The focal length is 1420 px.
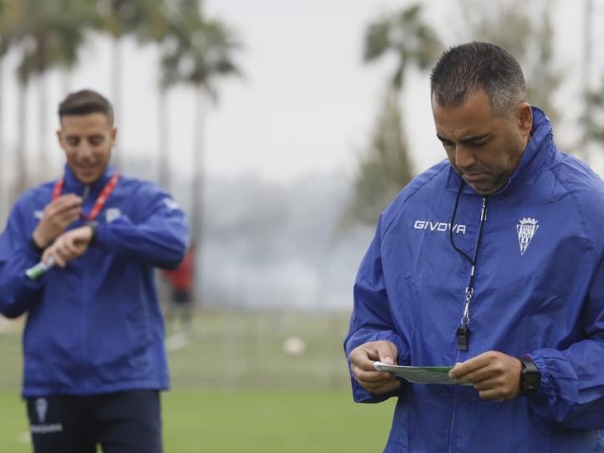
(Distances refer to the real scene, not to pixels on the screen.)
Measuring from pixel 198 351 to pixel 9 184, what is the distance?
44173mm

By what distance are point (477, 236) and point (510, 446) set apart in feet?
2.06

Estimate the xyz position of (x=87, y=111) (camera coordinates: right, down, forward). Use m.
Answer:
(-0.98, -0.53, 6.55)

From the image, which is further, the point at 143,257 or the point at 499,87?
the point at 143,257

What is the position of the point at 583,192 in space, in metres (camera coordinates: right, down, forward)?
(0.83, -0.10, 4.15)

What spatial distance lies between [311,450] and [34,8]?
4456 cm

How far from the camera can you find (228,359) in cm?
2303

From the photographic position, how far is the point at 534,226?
13.6ft

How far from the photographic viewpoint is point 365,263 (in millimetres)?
4589

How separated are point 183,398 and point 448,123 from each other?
1675 cm

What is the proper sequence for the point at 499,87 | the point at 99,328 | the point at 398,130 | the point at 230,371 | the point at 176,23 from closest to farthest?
the point at 499,87 < the point at 99,328 < the point at 230,371 < the point at 398,130 < the point at 176,23

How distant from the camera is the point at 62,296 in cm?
648

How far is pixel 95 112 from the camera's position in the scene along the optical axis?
6.55 m

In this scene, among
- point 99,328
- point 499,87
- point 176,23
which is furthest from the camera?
point 176,23

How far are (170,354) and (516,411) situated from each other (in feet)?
70.2

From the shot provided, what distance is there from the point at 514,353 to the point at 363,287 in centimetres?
62

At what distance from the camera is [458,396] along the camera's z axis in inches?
164

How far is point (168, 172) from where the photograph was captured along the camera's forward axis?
220 ft

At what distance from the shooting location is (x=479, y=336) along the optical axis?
13.5ft

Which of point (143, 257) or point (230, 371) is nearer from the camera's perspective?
point (143, 257)

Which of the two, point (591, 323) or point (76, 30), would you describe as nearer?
point (591, 323)

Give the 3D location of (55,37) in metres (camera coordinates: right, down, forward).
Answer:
(-9.55, -7.33, 55.55)

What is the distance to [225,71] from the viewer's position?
69.5 metres
